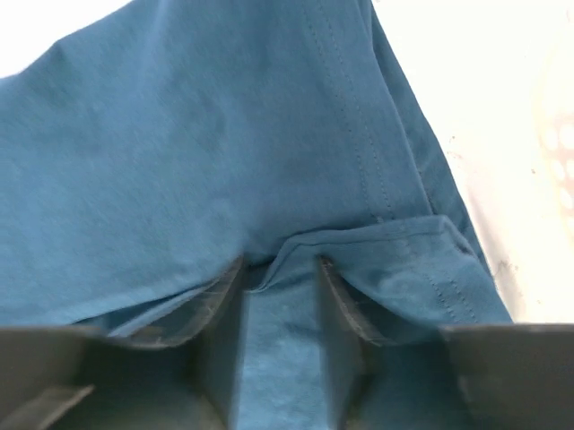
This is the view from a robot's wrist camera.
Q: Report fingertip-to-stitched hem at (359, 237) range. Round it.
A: 4 cm.
